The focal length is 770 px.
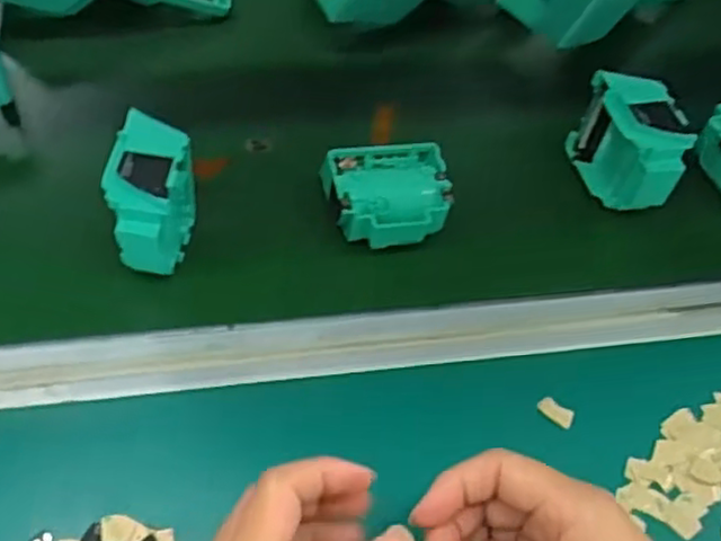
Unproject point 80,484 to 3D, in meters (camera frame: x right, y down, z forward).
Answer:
(-0.223, 0.170, 0.604)

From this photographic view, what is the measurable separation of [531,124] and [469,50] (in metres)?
0.093

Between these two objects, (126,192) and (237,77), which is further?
(237,77)

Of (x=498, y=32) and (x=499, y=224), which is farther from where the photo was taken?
(x=498, y=32)

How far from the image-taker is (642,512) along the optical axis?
1.356 feet

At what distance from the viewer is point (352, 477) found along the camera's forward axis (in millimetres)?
310

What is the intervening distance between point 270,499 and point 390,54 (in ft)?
1.384

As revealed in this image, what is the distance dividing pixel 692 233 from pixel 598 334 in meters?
0.129

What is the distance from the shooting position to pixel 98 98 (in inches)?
22.50

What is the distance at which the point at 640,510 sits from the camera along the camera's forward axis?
412mm

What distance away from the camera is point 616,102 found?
0.507 meters

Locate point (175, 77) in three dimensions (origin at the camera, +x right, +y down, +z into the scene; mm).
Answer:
(-144, -150, 590)

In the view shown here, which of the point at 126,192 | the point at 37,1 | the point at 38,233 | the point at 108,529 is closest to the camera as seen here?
the point at 108,529

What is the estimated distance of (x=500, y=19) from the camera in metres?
0.644

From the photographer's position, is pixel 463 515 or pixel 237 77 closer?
pixel 463 515

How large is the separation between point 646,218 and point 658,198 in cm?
2.4

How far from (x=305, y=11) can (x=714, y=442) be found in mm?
434

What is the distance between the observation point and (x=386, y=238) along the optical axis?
0.478 metres

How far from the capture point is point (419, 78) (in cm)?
59.4

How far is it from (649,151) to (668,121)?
25 millimetres

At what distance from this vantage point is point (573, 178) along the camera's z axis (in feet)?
1.808

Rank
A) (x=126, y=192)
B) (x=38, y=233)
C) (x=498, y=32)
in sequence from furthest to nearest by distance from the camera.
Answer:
(x=498, y=32), (x=38, y=233), (x=126, y=192)

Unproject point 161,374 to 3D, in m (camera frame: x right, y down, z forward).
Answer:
(-0.112, 0.059, 0.428)
